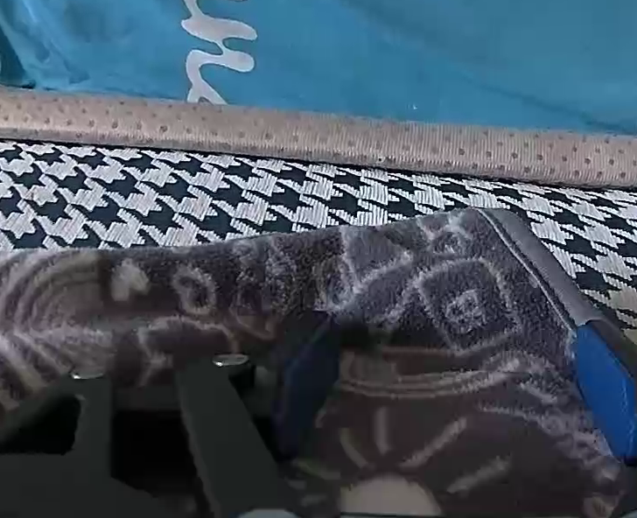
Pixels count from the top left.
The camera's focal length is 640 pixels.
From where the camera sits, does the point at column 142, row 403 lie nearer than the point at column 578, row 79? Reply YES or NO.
YES
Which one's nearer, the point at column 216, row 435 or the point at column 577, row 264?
point at column 216, row 435
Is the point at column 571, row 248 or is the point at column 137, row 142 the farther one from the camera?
point at column 137, row 142
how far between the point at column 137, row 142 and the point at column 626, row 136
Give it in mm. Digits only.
250
